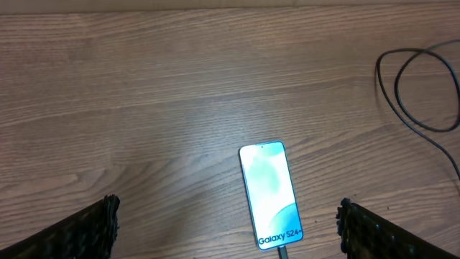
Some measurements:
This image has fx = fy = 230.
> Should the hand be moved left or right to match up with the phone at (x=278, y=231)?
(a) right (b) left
a
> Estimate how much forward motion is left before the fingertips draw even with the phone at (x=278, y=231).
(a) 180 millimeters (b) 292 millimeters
a
